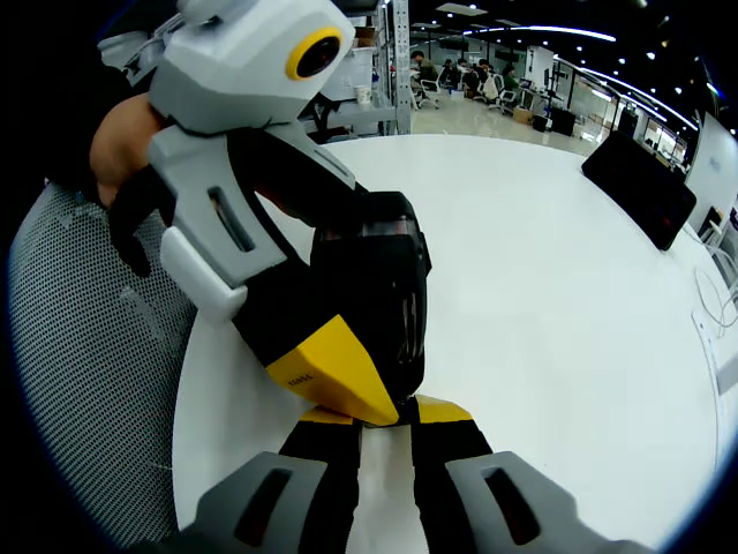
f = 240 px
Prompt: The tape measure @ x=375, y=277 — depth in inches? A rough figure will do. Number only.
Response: 3

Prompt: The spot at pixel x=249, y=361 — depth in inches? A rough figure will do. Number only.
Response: 6

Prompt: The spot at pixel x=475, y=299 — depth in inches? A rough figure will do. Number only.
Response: 6

